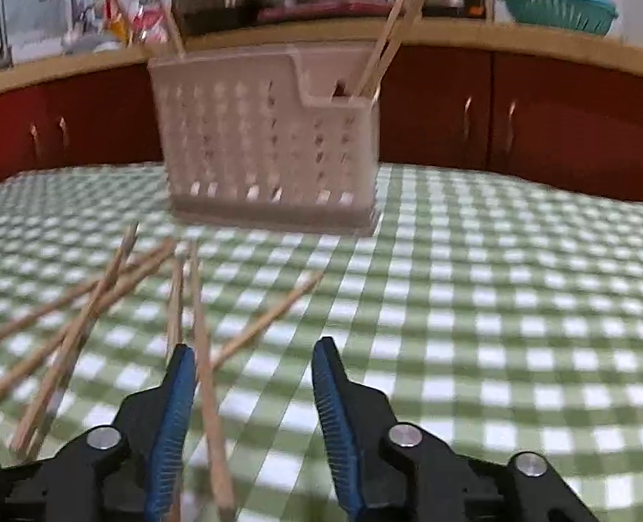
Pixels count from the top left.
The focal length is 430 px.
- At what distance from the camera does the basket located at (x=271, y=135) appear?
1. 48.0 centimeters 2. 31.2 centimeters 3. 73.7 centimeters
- 2. 31.2 centimeters
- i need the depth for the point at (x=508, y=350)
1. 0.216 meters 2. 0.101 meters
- 1. 0.216 meters
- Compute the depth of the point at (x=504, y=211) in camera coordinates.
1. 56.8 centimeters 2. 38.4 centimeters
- 2. 38.4 centimeters
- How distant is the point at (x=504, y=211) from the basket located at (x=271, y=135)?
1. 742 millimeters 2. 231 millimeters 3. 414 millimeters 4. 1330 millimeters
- 2. 231 millimeters
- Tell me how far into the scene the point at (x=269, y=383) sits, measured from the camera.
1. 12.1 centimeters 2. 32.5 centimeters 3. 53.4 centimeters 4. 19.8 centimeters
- 4. 19.8 centimeters
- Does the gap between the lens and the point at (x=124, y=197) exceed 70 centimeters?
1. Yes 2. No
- 2. No
